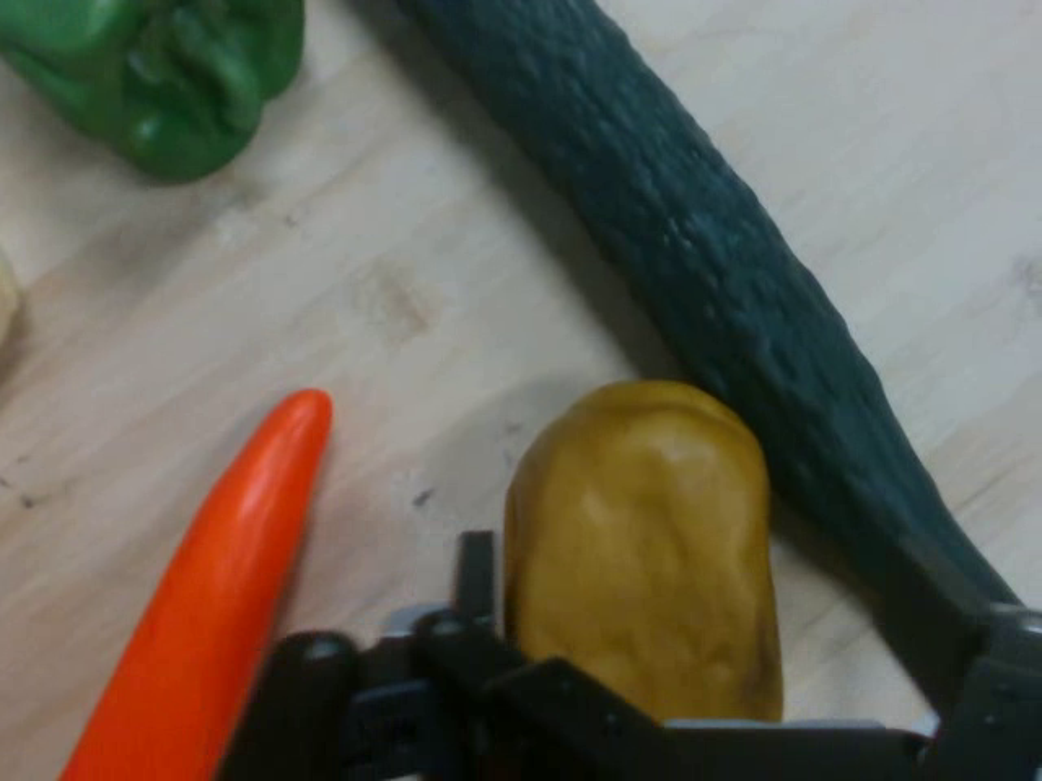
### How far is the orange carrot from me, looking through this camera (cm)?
~20.8 centimetres

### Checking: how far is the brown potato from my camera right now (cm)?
~18.5 centimetres

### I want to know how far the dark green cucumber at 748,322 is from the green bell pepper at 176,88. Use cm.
~14.0 centimetres

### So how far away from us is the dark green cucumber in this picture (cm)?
~20.6 centimetres

